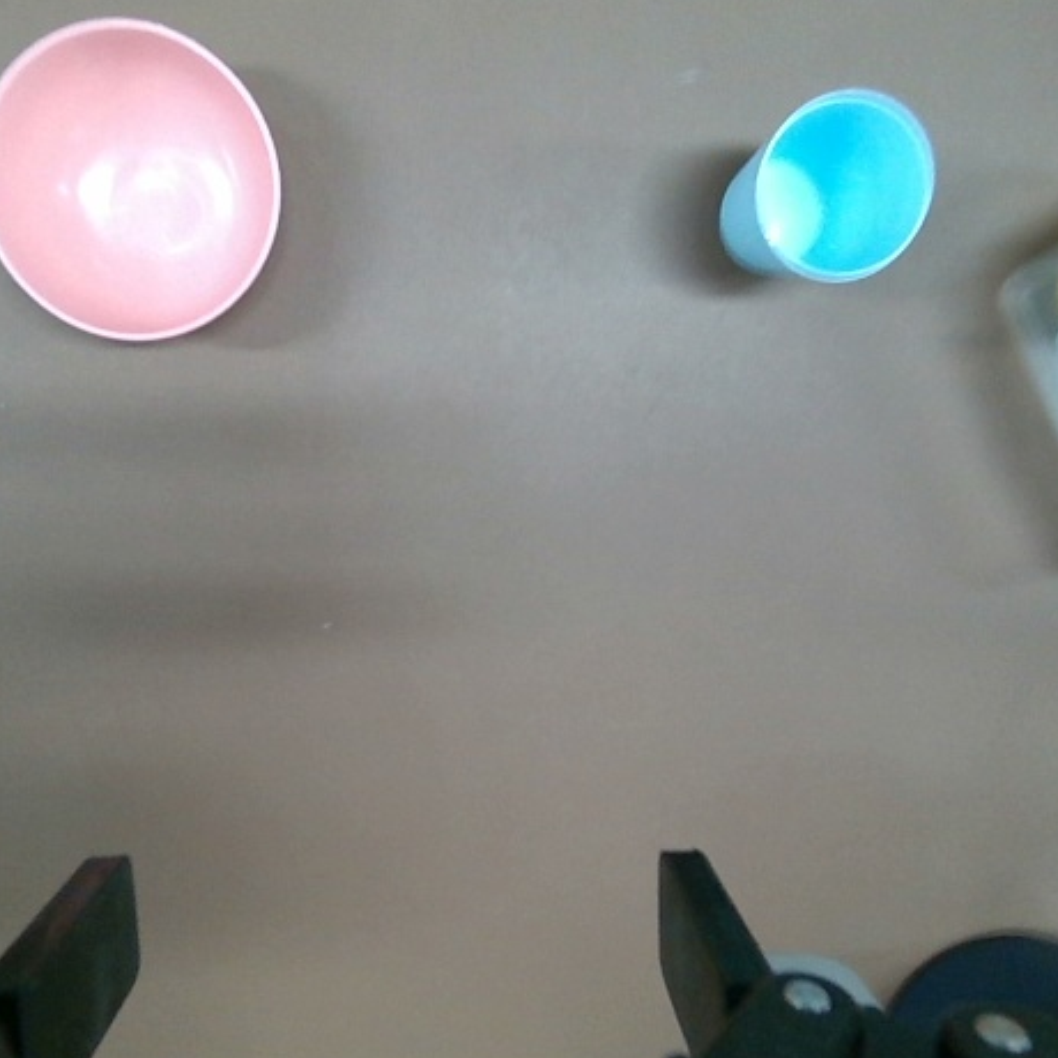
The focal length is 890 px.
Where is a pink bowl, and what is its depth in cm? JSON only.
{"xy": [123, 155], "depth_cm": 42.2}
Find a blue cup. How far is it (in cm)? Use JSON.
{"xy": [829, 203], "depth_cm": 44.4}
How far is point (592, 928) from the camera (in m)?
0.54
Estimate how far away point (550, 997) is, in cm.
54.6
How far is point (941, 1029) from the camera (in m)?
0.10
